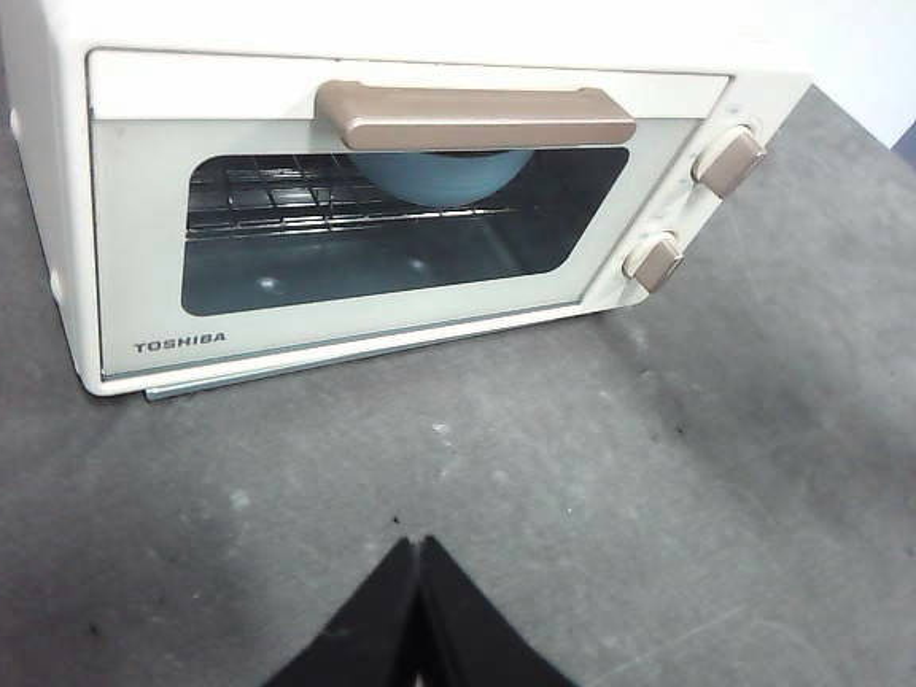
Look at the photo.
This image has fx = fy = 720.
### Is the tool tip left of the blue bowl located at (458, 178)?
yes

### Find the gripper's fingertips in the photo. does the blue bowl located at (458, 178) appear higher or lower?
higher

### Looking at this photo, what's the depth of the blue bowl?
approx. 35.0 cm

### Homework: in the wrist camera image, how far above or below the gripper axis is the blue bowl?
4.1 cm up

